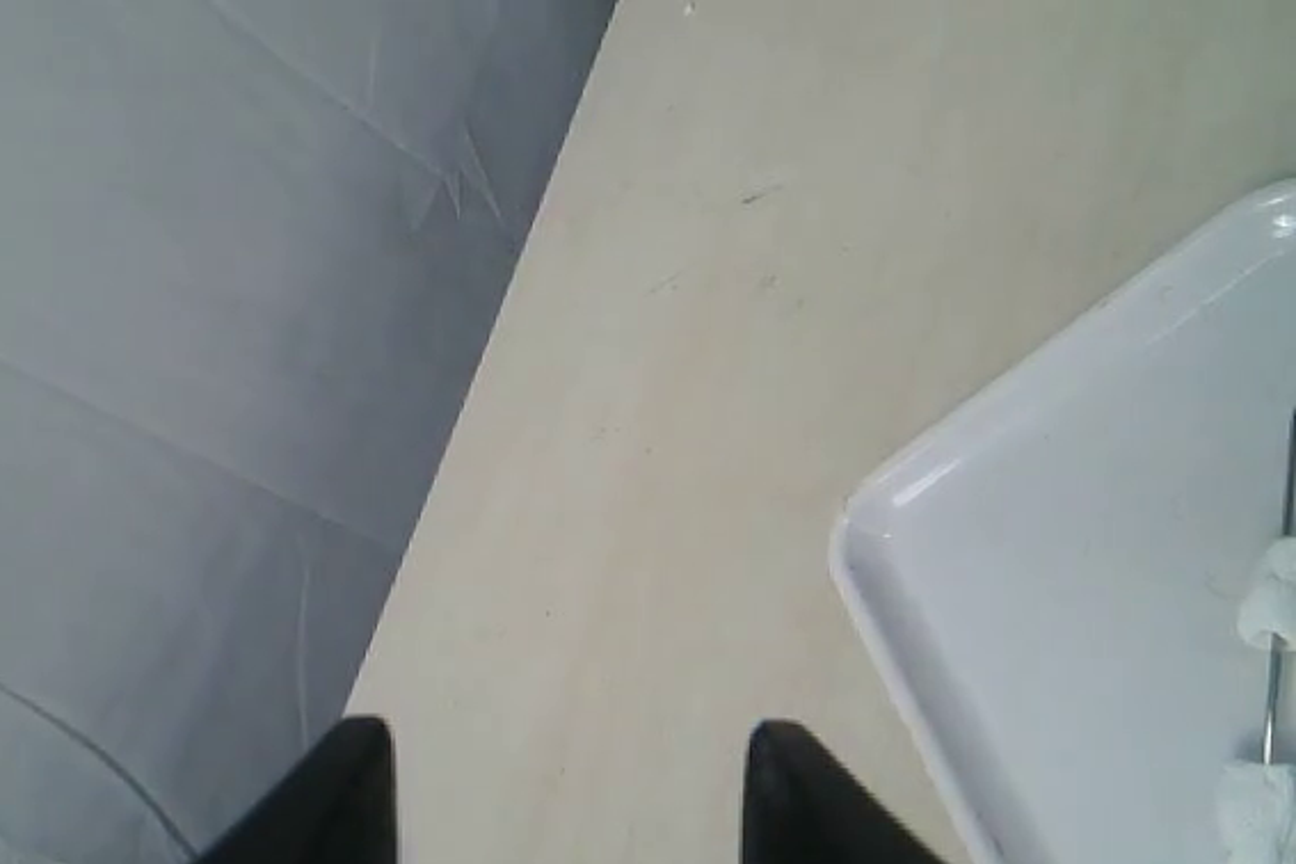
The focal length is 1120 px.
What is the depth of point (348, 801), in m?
0.097
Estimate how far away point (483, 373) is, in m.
0.652
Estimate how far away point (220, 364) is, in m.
0.684
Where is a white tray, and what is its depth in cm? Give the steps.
Location: (1045, 561)
Edge pixels: (832, 555), (1236, 597)
Size in the image = sqrt((1236 - 832)^2 + (597 - 555)^2) = 406 px
Real size ≈ 12.6 cm
Depth = focal length * real size / size in the image = 1120 * 12.6 / 406 = 34.8 cm
